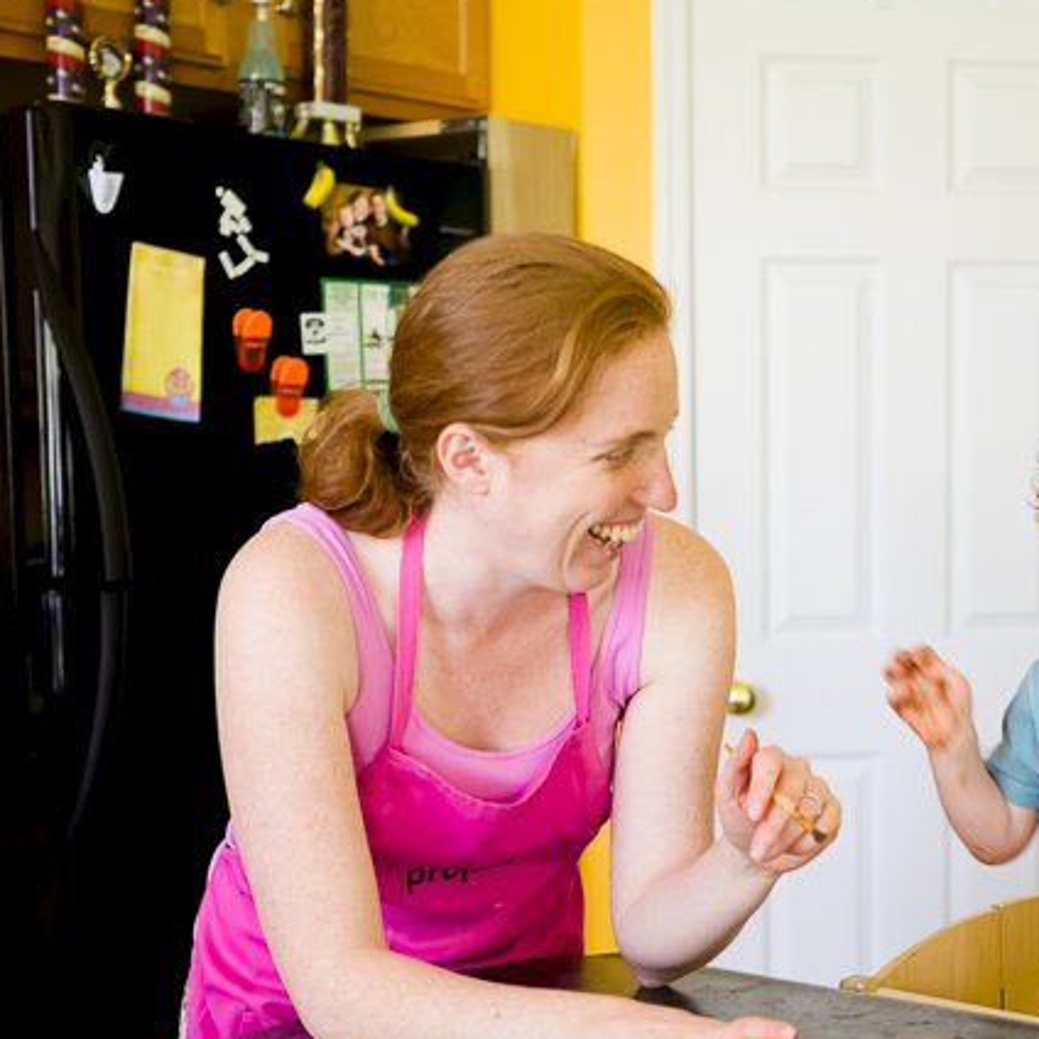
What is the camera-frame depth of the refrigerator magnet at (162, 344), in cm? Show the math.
Edge pixels: (167, 247), (158, 419)
True size parallel to the image plane ≈ 24.6 cm
Apparent size = √((167 - 158)² + (419 - 247)²) = 172 px
Focal length ≈ 2010 px
Depth = focal length · true size / apparent size = 2010 · 24.6 / 172 = 287.5 cm
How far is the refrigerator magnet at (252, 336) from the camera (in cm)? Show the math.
Edge pixels: (251, 307), (251, 373)
True size parallel to the image plane ≈ 9.9 cm
Apparent size = 373 - 307 = 66 px
Depth = focal length · true size / apparent size = 2010 · 9.9 / 66 = 301.5 cm
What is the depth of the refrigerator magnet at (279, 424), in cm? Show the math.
Edge pixels: (252, 413), (319, 413)
True size parallel to the image plane ≈ 10.2 cm
Apparent size = 319 - 252 = 67 px
Depth = focal length · true size / apparent size = 2010 · 10.2 / 67 = 306.0 cm
